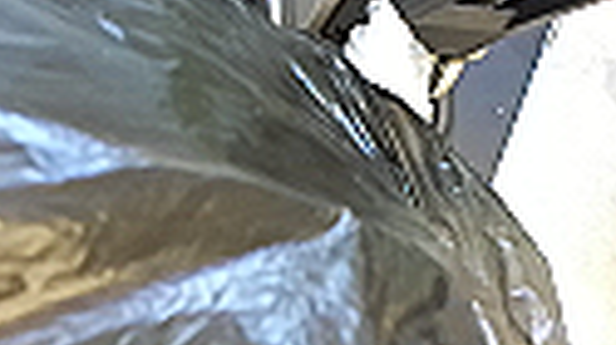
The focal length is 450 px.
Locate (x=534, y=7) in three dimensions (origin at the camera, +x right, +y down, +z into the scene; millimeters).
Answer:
(135, -99, 261)

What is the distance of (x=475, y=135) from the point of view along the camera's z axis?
53.9 centimetres

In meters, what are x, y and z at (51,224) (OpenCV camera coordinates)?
(-0.052, 0.011, 0.096)

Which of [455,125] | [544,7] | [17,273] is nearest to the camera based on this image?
[17,273]

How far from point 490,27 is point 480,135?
11.23 inches

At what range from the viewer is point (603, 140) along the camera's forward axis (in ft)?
3.52

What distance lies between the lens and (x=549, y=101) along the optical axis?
0.99 m

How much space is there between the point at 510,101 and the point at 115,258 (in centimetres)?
56.1

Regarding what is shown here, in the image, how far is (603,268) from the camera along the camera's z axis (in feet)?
3.65

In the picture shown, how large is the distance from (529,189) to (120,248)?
1.05 metres

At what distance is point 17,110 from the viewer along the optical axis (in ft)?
0.34

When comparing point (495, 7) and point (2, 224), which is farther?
point (495, 7)

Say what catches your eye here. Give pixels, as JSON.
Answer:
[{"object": "trash bag", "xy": [209, 204]}]

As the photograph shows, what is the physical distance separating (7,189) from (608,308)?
139.9 centimetres

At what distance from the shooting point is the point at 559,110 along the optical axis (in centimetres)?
100.7

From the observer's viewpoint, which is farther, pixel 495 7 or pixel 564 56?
pixel 564 56

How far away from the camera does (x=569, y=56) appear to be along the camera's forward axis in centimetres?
99.8

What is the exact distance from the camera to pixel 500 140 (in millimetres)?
555
